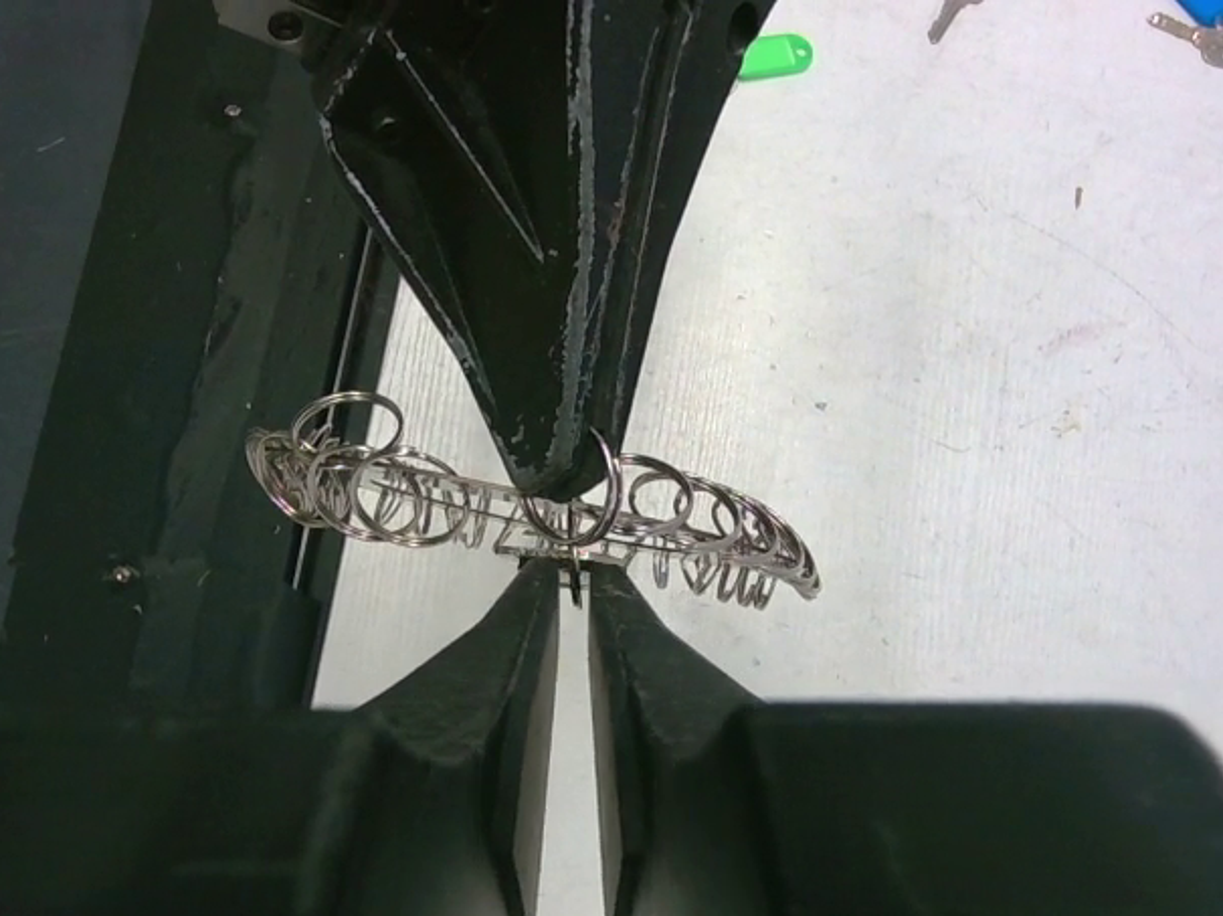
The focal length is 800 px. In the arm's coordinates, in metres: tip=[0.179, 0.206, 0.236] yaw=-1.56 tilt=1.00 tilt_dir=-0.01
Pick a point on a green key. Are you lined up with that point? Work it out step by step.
Green key: pixel (779, 55)
Spot straight below the gripper: (562, 586)
Offset right in the picture ≈ 0.114 m
Offset up in the picture ≈ 0.281 m
Picture right, in the arm's axes = (cos(yaw), sin(yaw)) = (cos(-1.56), sin(-1.56)) = (0.011, -1.000)
Picture up, in the arm's axes = (-sin(yaw), cos(yaw)) = (1.000, 0.011)
Move = offset right * picture right + offset up * picture up = 0.114 * (0.011, -1.000) + 0.281 * (1.000, 0.011) = (0.282, -0.111) m
New position = tip + move = (0.179, 0.206) + (0.282, -0.111) = (0.461, 0.095) m
Length of the move = sqrt(0.282^2 + (-0.111)^2) = 0.303 m
Lined up (within 0.02 m)? 0.303 >= 0.02, so no
